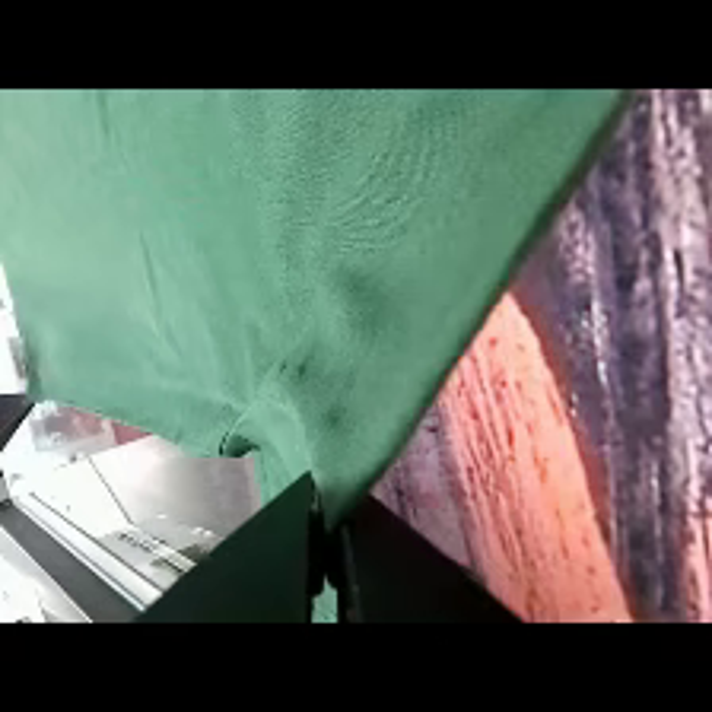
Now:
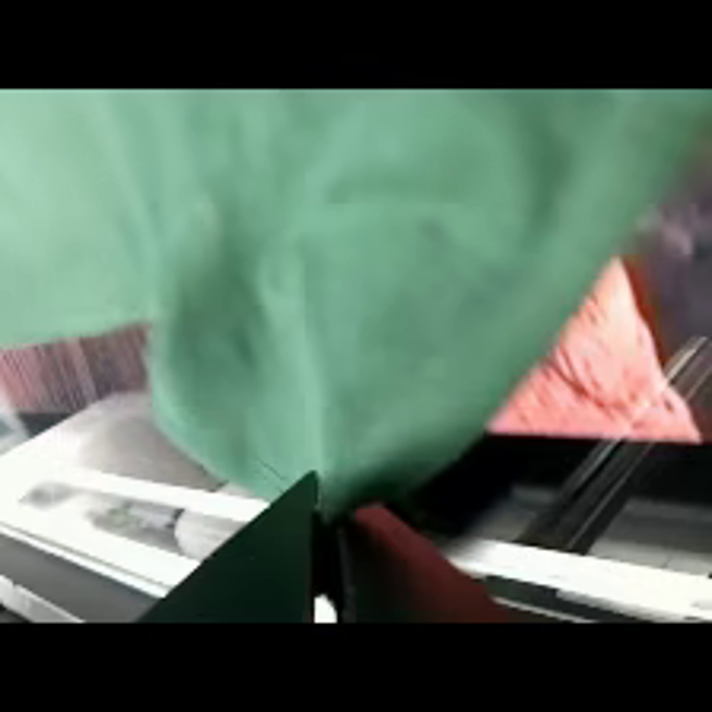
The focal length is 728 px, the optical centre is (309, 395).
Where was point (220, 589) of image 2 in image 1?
on the gripper
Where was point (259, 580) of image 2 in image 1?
on the gripper
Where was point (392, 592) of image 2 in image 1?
on the gripper
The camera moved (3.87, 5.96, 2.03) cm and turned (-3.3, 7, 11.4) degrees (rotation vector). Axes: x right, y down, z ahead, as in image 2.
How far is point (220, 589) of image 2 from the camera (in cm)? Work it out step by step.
Match in image 1: it moves with the camera, so can't triangulate
Estimated depth ~ 12.7 cm
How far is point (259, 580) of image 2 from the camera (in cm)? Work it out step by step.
Match in image 1: it moves with the camera, so can't triangulate
Estimated depth ~ 13.0 cm
